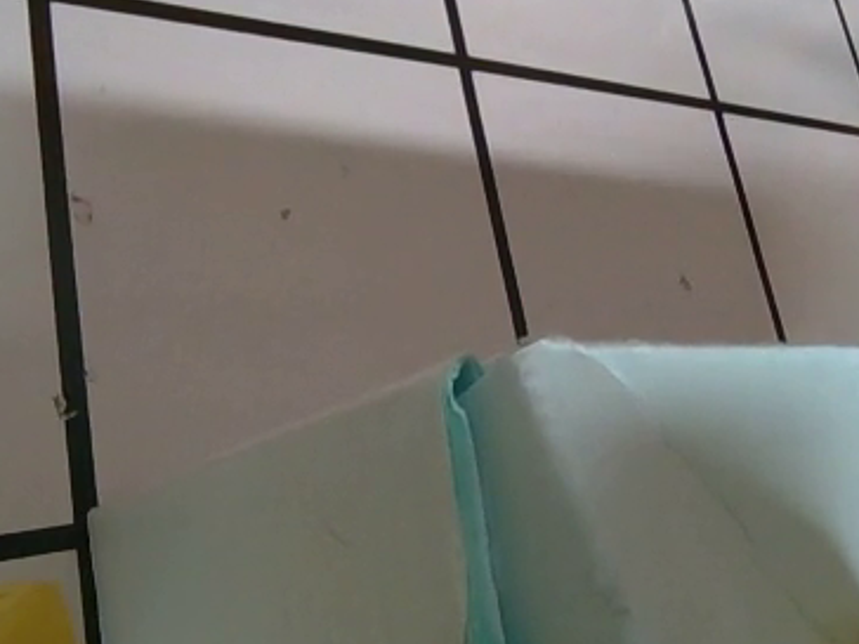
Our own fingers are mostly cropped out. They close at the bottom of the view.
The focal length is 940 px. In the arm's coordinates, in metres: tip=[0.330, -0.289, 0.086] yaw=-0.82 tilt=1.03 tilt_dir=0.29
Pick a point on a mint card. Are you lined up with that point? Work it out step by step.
Mint card: at (659, 548)
Where the gripper would land if it went straight down: (479, 632)
Error right in the image ≈ -0.002 m
Error up in the image ≈ 0.006 m
Image right, in the arm's axes = (cos(yaw), sin(yaw)) = (cos(-0.82), sin(-0.82)) = (0.682, -0.731)
Image up, in the arm's axes = (-sin(yaw), cos(yaw)) = (0.731, 0.682)
Move = error right × image right + error up × image up = -0.002 × (0.682, -0.731) + 0.006 × (0.731, 0.682) = (0.003, 0.006) m
Goal = tip + move = (0.330, -0.289) + (0.003, 0.006) = (0.333, -0.283) m
Length of the move = √(0.003² + 0.006²) = 0.007 m
Lined up (within 0.02 m)? 0.007 < 0.02, so yes
